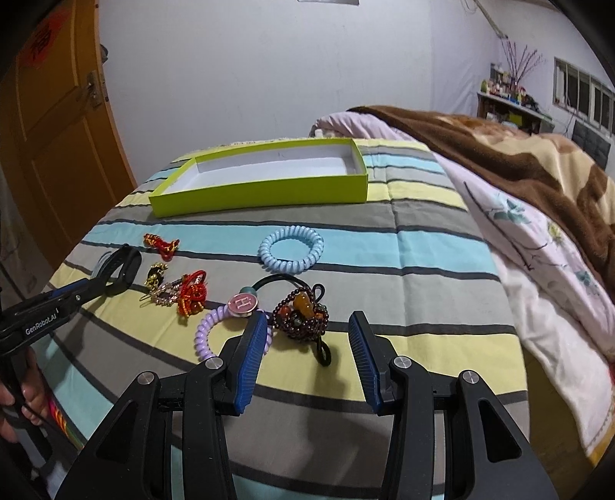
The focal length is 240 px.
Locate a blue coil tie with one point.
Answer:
[291,250]

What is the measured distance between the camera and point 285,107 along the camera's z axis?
1159 mm

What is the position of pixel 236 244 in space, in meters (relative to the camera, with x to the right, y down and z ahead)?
(-0.065, -0.013, 0.217)

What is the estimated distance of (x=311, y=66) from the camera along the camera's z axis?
3.359 feet

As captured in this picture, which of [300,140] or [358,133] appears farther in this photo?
[358,133]

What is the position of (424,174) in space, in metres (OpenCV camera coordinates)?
(0.168, -0.118, 0.289)

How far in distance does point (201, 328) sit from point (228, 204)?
15.8 cm

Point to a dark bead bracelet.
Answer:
(304, 317)

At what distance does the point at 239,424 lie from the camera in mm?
104

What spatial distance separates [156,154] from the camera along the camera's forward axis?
1082mm

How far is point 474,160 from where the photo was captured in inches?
17.95

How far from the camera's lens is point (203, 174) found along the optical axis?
370mm

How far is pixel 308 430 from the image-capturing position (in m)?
0.101

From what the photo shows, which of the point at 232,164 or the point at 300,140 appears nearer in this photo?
the point at 300,140

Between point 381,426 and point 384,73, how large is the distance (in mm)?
1722

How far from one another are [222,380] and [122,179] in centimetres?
116.9

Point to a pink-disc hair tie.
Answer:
[245, 302]

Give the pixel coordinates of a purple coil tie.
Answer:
(210,333)

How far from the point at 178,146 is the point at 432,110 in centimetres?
181.0

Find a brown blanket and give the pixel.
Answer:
(519, 165)

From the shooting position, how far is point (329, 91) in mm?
1154
